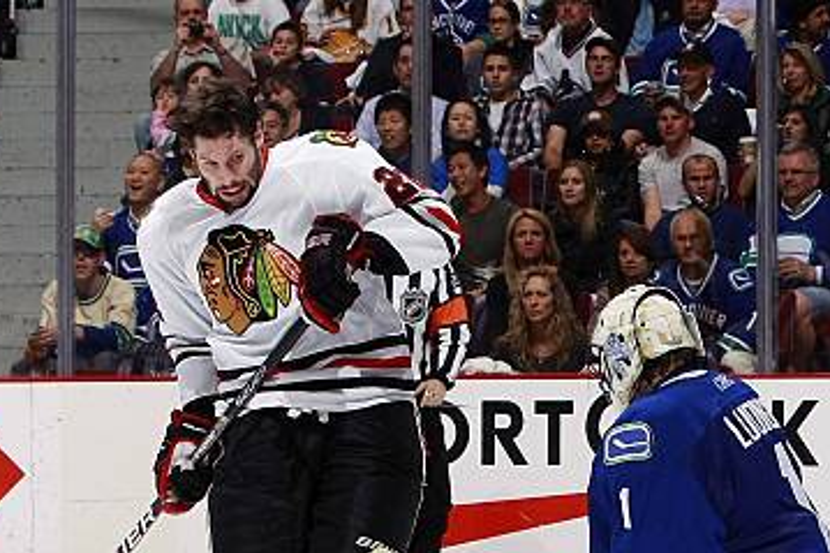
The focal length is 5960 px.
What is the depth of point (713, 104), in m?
18.750
